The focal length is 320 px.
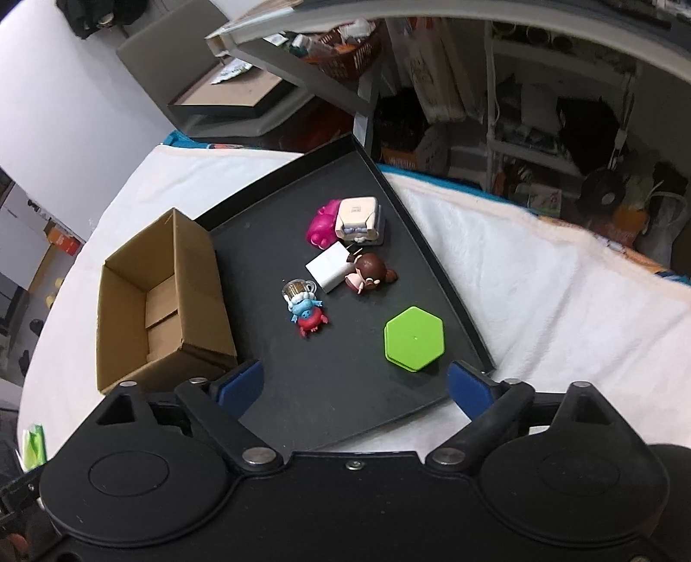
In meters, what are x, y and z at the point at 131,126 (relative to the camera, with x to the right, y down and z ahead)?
(-1.199, -0.852, 1.264)

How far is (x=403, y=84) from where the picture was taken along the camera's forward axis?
783 millimetres

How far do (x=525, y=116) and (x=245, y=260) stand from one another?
0.648 m

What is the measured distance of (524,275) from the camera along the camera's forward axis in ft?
0.941

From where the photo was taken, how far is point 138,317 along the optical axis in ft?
1.277

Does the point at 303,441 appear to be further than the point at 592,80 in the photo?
No

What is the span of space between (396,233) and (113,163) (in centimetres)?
170.5

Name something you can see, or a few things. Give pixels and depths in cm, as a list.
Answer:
- black tray (345,375): 30.5 cm
- green hexagonal block (413,338): 25.4 cm

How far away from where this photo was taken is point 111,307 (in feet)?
1.131

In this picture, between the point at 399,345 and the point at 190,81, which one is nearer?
the point at 399,345

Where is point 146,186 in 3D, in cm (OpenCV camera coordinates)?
(-50.0, -23.7, 62.6)

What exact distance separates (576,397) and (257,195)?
446mm

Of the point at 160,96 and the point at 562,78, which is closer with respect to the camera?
the point at 562,78

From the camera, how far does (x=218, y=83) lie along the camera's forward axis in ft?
2.380

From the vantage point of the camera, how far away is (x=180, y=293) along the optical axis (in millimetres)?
286

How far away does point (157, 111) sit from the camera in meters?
1.353

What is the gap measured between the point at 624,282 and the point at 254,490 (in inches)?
14.14

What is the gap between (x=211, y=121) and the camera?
729 mm
